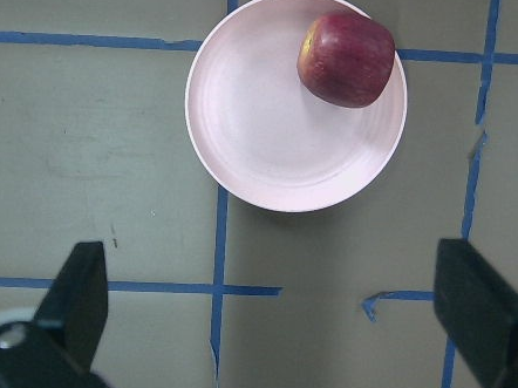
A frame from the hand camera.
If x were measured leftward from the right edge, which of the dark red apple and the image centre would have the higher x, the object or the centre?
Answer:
The centre
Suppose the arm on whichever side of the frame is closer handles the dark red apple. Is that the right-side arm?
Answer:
Yes
